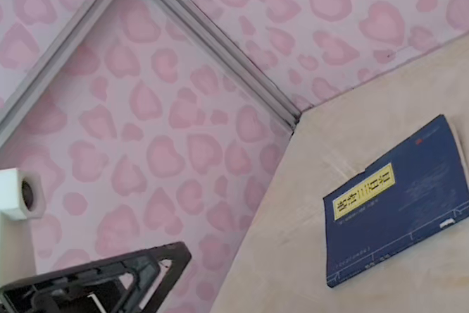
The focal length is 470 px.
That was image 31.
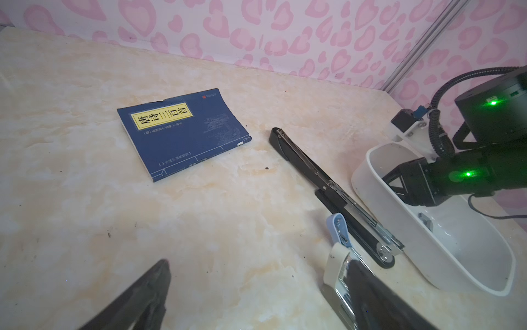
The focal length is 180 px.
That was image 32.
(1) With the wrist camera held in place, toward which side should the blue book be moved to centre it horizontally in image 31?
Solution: Left.
